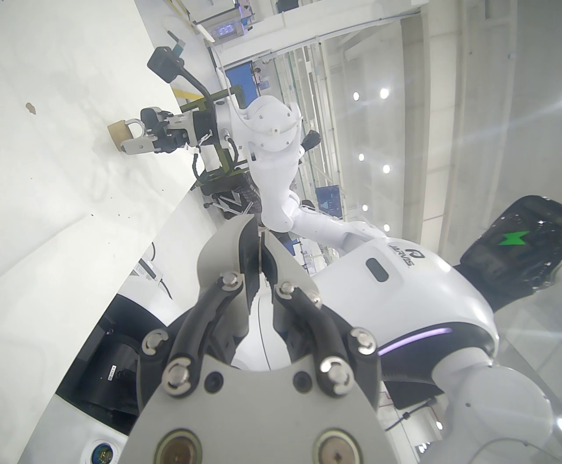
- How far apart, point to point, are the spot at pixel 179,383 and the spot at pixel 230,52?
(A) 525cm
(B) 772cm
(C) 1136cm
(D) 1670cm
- (A) 525cm
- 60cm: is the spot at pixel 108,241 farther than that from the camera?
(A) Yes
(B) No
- (B) No
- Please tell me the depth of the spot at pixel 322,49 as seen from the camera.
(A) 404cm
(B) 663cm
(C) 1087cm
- (A) 404cm
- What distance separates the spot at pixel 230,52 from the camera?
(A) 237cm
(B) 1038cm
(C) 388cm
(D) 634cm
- (C) 388cm
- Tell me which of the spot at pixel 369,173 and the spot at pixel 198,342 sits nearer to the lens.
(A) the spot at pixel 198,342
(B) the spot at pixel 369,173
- (A) the spot at pixel 198,342
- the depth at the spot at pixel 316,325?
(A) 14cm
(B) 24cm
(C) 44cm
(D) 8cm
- (D) 8cm
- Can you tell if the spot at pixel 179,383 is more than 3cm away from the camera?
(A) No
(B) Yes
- (B) Yes
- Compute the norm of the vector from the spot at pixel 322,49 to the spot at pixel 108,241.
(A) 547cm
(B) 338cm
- (A) 547cm
